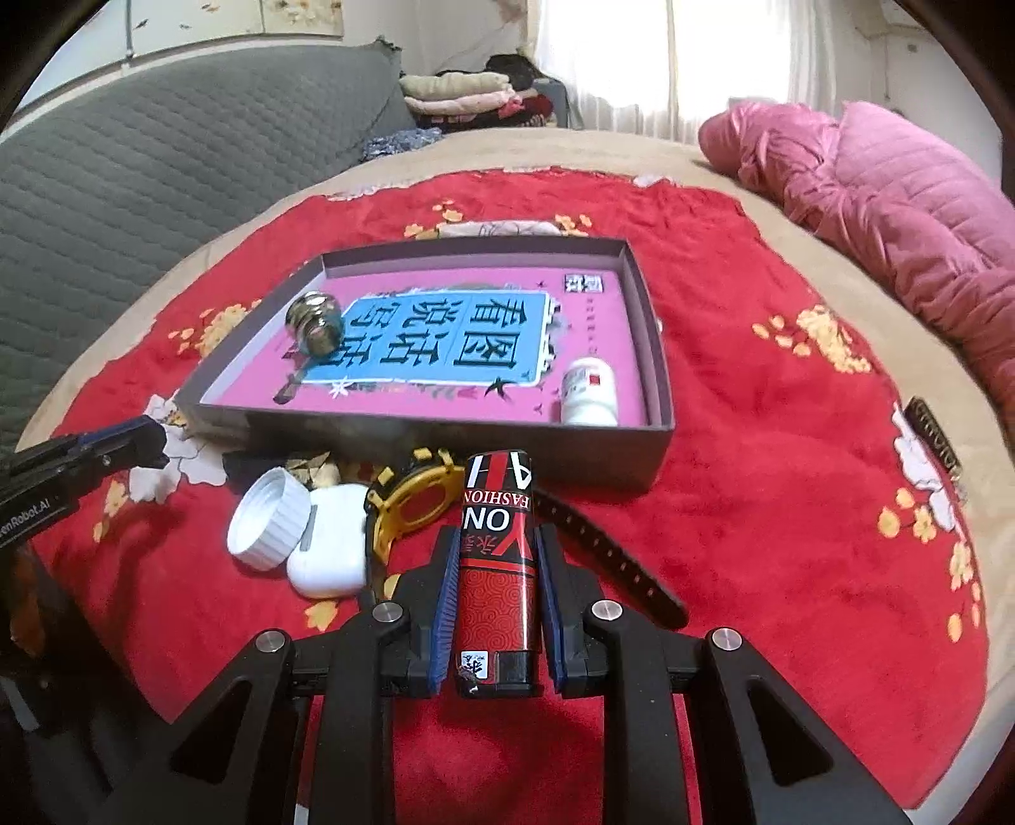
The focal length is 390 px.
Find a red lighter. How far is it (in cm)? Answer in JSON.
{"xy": [495, 648], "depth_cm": 8.6}
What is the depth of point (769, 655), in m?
0.110
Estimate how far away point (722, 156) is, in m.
0.683
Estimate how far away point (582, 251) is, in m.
0.306
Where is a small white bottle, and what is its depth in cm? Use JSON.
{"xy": [590, 385], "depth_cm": 17.2}
